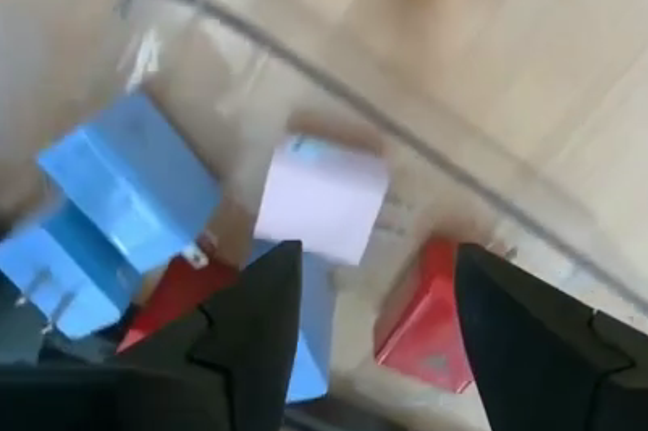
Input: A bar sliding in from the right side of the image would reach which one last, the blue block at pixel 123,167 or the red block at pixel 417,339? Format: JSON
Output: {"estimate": "the blue block"}
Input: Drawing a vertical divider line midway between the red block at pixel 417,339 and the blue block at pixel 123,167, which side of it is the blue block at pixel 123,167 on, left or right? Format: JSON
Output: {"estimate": "left"}
